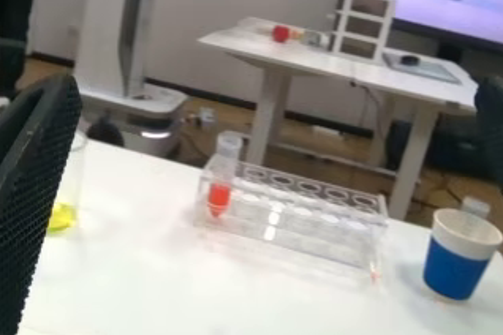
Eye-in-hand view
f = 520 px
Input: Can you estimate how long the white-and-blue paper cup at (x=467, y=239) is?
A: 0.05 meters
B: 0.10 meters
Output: B: 0.10 meters
